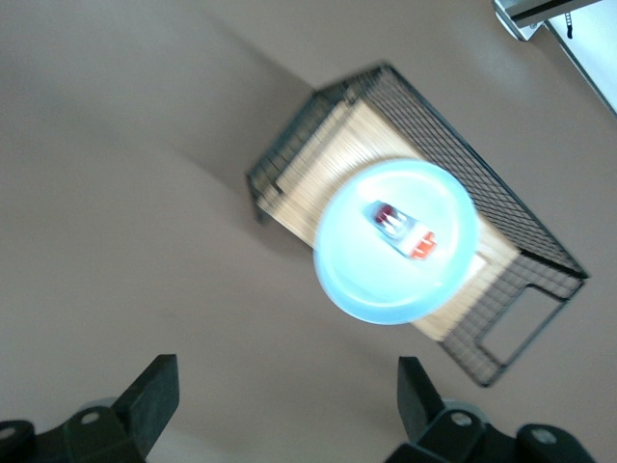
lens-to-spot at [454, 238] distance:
0.435 meters.
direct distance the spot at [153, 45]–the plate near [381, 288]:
0.406 meters.
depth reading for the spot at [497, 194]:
0.356 meters.
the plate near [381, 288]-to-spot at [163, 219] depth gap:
0.082 meters.
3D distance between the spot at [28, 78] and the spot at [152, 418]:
0.493 meters.
